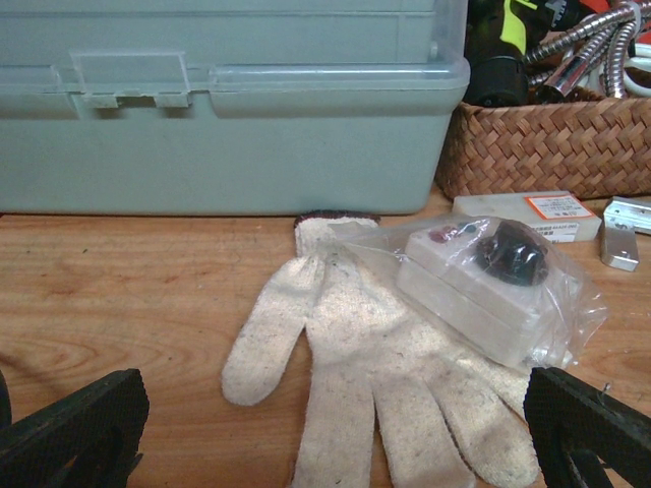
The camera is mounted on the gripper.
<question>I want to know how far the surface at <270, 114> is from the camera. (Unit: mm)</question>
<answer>260 mm</answer>
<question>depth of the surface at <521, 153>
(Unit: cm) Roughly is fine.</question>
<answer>30 cm</answer>
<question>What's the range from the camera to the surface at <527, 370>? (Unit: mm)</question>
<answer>197 mm</answer>
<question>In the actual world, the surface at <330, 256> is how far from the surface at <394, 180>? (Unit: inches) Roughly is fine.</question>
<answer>3 in</answer>
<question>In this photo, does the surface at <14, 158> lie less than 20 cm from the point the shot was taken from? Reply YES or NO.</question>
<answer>NO</answer>
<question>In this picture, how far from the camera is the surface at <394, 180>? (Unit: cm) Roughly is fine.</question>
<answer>30 cm</answer>
